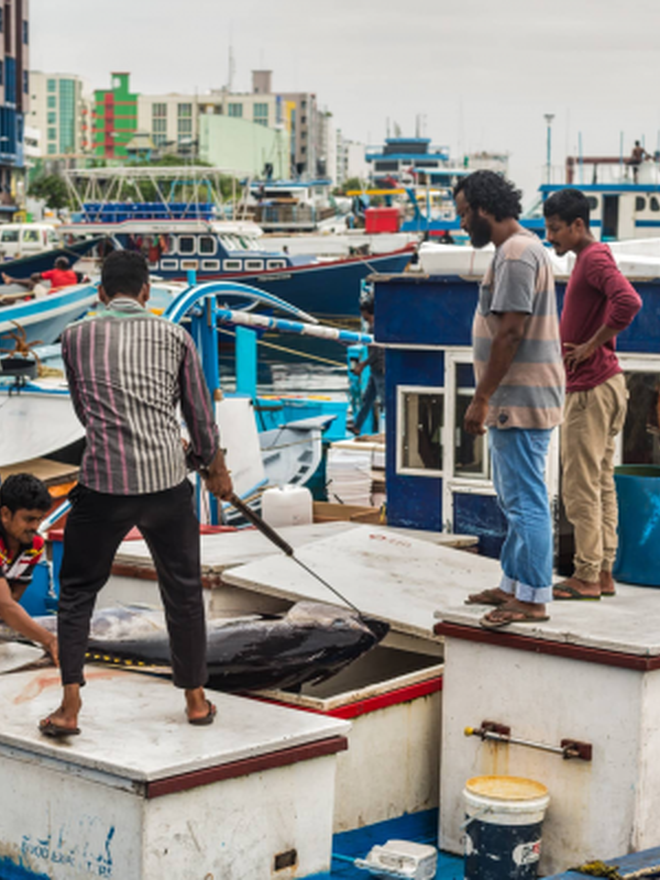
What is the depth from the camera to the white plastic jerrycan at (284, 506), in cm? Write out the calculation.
Edge pixels: (261, 507), (313, 506)
True size across the line of sight ~ 34.7 cm
Apparent size = sqrt((313 - 261)**2 + (507 - 506)**2) = 52 px
Focal length ~ 1420 px
Depth = focal length * true size / apparent size = 1420 * 34.7 / 52 = 947.6 cm
